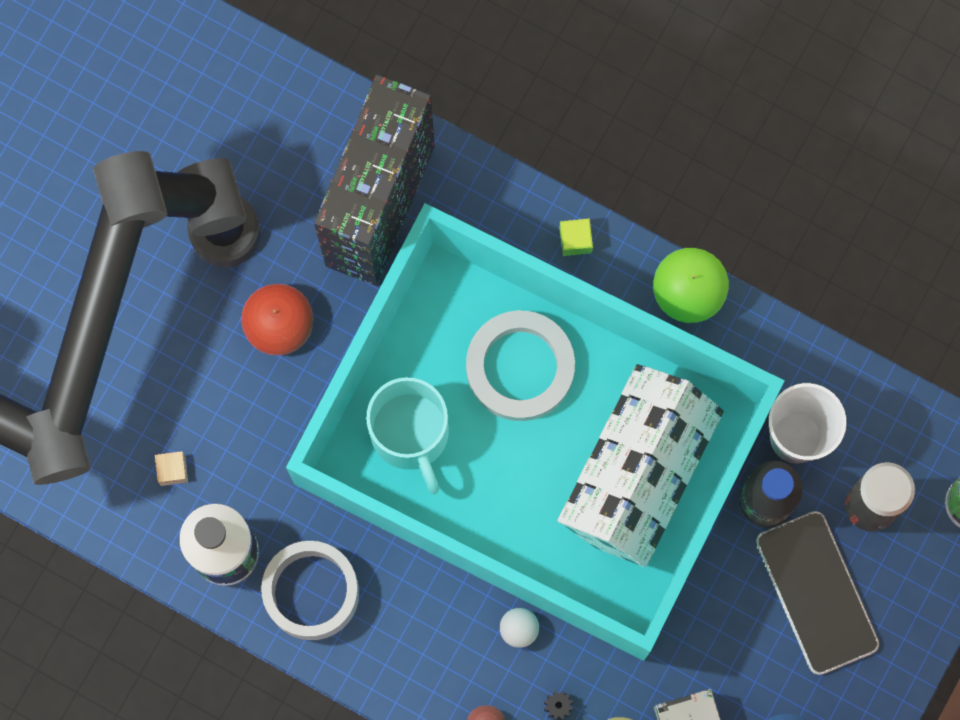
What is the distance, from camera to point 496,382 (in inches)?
115.61

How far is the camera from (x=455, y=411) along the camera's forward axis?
2931 millimetres

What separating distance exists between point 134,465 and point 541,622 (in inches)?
17.64

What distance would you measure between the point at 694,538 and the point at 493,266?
360mm

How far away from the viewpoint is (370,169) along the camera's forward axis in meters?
2.77

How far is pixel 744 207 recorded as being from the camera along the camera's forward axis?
3.72 metres

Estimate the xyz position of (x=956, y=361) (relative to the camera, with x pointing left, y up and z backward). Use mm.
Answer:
(-616, -2, -3678)

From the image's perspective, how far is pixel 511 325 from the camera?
9.589ft

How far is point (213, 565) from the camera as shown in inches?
109.38

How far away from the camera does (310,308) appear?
2.91m

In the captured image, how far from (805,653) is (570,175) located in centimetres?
102.4

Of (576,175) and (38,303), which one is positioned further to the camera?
(576,175)

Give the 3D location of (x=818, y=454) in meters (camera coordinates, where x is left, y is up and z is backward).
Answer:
(-0.340, -0.095, -2.853)

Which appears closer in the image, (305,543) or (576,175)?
(305,543)

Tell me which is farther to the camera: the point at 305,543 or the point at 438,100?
the point at 438,100

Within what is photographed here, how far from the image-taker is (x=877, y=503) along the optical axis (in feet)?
9.12

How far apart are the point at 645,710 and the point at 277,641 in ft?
1.25
